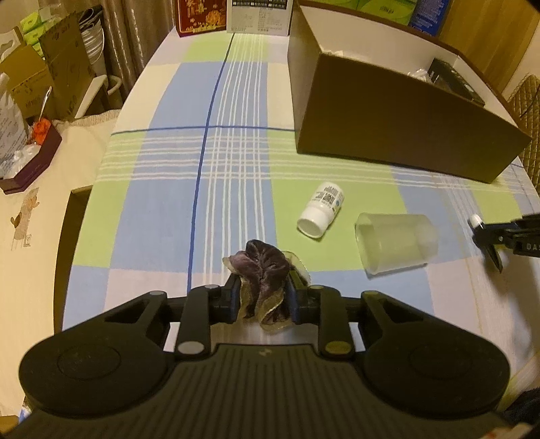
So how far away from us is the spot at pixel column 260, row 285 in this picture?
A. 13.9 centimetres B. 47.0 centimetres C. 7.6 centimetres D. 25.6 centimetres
A
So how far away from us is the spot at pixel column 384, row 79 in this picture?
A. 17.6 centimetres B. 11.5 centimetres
A
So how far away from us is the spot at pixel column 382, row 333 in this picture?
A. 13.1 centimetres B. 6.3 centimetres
B
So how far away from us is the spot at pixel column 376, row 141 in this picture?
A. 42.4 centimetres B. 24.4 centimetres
B
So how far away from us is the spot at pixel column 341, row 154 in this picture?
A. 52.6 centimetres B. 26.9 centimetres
B
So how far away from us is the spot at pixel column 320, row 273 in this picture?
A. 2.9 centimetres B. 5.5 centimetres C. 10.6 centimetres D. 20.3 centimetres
D
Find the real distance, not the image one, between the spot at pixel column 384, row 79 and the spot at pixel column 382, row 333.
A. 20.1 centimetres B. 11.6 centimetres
A
